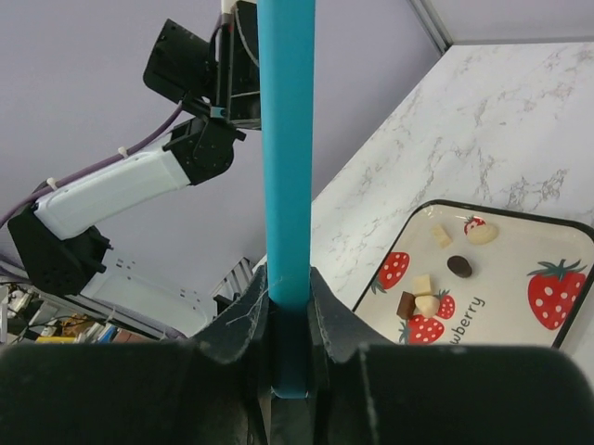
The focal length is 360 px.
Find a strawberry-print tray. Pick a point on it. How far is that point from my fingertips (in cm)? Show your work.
Where the fingertips would meet: pixel (290, 274), depth ≈ 14.9 cm
Strawberry-print tray: pixel (522, 296), depth ≈ 42.2 cm
Forward = object depth − fingertip depth = 42.2 − 14.9 = 27.3 cm
Right of the fingertips ≈ 26.9 cm
Down from the fingertips ≈ 6.5 cm
Total distance = √(forward² + right² + down²) = √(27.3² + 26.9² + 6.5²) = 38.9 cm
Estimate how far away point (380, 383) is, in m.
0.035
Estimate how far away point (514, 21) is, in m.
0.659
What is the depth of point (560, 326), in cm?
37.6
